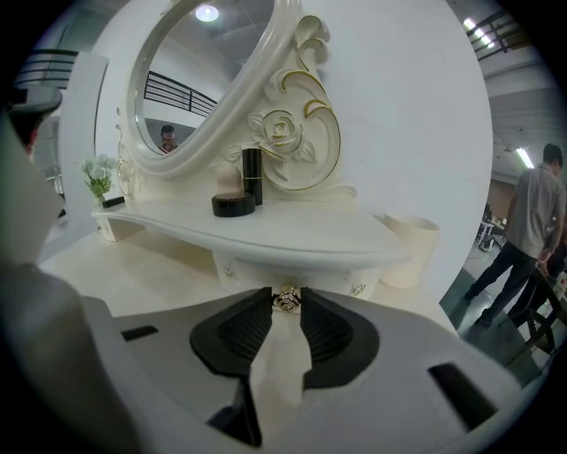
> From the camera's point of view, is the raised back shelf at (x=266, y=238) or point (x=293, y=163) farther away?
point (x=293, y=163)
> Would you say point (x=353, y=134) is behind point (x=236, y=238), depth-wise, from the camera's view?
yep
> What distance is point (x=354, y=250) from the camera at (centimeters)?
8.2 cm
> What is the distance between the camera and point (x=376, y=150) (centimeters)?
16.7 cm
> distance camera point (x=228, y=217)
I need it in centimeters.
13.8 cm
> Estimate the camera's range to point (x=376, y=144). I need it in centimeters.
16.4 cm
